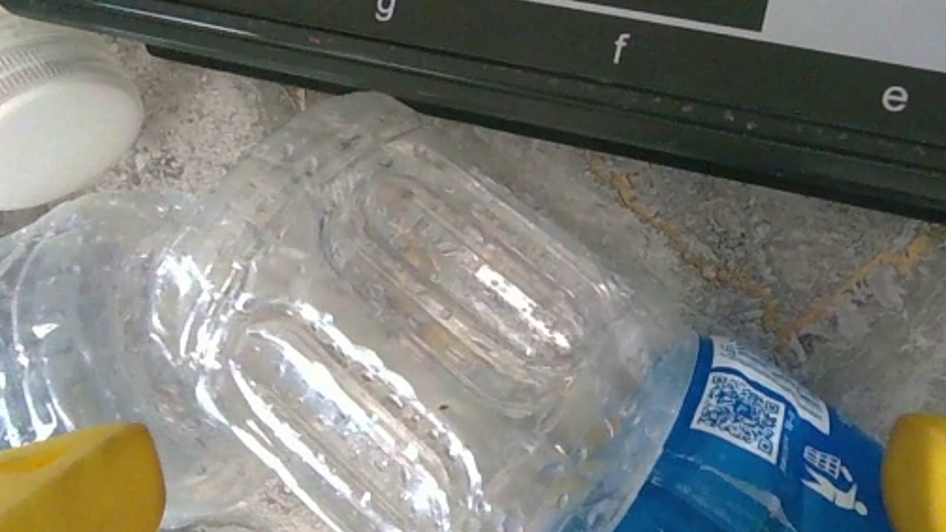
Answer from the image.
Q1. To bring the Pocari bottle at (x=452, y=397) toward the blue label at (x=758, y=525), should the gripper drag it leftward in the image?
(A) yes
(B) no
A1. B

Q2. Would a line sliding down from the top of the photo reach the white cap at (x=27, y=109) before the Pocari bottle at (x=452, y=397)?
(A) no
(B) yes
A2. B

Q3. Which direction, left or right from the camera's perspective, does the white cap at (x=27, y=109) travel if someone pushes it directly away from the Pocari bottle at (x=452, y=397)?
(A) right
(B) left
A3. B

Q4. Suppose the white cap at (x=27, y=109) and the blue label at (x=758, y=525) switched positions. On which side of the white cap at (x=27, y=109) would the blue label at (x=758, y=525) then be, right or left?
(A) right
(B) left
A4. B

